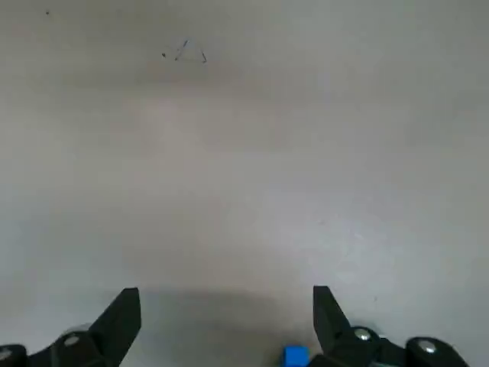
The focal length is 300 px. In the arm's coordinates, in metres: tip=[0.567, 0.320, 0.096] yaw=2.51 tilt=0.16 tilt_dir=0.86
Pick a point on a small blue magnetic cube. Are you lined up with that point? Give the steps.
Small blue magnetic cube: pixel (296, 355)
Spot straight below the gripper: (236, 222)
Error right in the image ≈ 0.053 m
Error up in the image ≈ -0.128 m
Image right, in the arm's axes = (cos(yaw), sin(yaw)) = (cos(2.51), sin(2.51)) = (-0.807, 0.590)
Image up, in the arm's axes = (-sin(yaw), cos(yaw)) = (-0.590, -0.807)
Move = error right · image right + error up · image up = 0.053 · (-0.807, 0.590) + (-0.128) · (-0.590, -0.807) = (0.033, 0.135) m
Goal = tip + move = (0.567, 0.320) + (0.033, 0.135) = (0.600, 0.455) m
Length of the move = √(0.033² + 0.135²) = 0.139 m
Lined up (within 0.02 m)? 0.139 ≥ 0.02, so no
